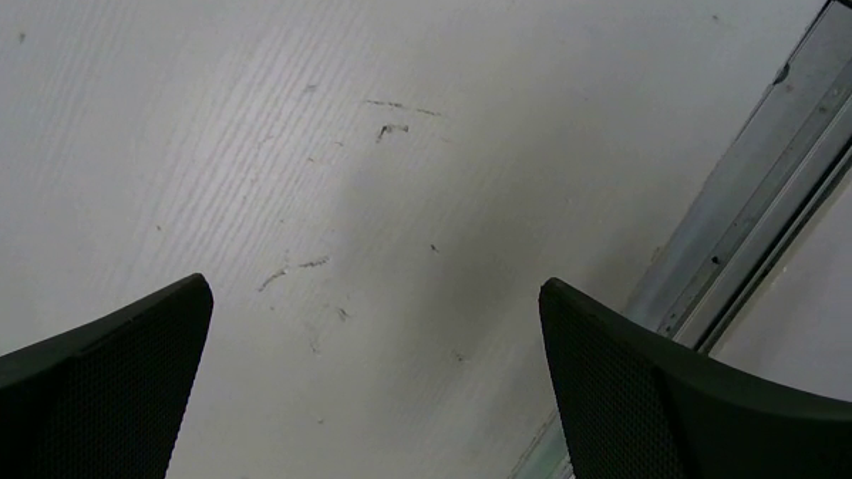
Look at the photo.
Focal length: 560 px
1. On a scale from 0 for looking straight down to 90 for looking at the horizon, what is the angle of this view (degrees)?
9°
